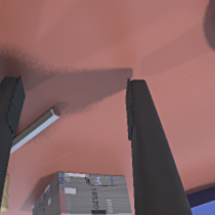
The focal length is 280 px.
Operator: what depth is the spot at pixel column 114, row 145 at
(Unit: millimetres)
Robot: 161mm.
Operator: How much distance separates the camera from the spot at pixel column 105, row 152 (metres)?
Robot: 0.166m.
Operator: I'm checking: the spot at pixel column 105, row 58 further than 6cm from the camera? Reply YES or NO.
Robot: YES.
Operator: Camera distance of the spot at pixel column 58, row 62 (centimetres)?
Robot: 10.3cm.
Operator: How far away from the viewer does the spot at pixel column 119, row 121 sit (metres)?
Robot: 0.141m.
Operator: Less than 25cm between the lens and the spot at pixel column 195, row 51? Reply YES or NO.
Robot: YES.
